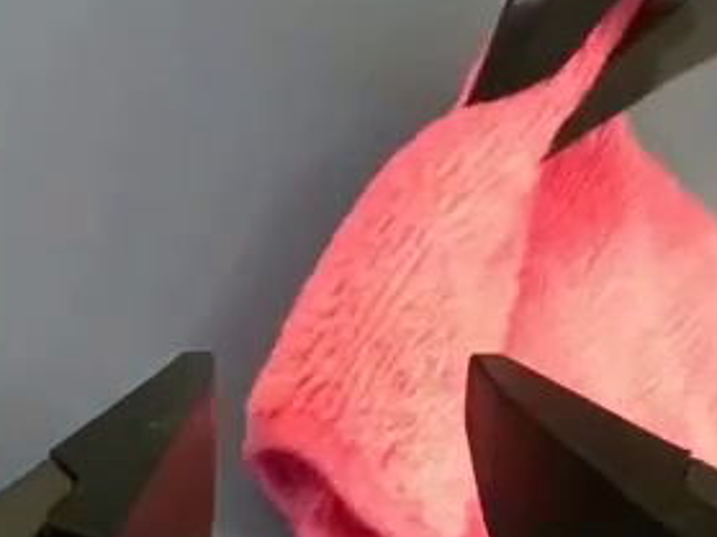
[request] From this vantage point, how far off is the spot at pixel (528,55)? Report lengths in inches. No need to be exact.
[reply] 7
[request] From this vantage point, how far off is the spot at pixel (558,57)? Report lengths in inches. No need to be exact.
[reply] 7
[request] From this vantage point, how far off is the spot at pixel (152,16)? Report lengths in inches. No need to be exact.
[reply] 9
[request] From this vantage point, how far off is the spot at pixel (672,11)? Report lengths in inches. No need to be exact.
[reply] 7
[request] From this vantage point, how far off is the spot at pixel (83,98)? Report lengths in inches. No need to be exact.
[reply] 8
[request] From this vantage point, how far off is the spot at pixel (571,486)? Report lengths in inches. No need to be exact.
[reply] 3
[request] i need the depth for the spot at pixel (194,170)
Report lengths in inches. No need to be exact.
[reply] 8
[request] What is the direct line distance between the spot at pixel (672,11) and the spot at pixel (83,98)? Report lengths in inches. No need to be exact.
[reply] 5
